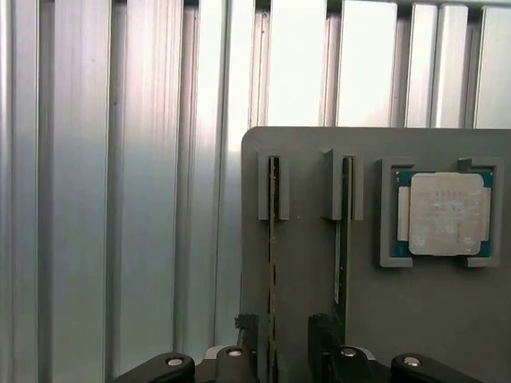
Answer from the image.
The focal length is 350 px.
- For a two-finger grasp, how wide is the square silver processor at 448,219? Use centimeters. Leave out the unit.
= 4.3
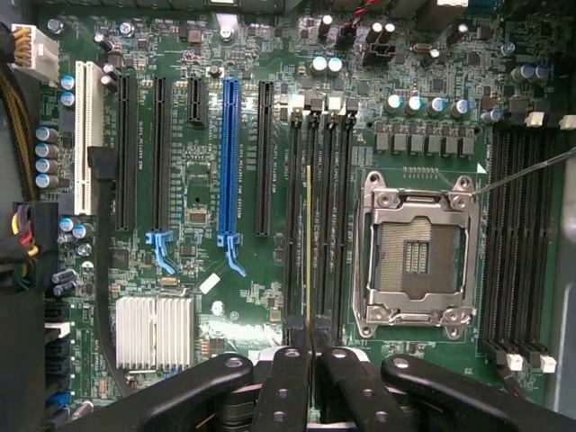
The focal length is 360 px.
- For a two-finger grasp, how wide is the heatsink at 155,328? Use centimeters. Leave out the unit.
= 4.5
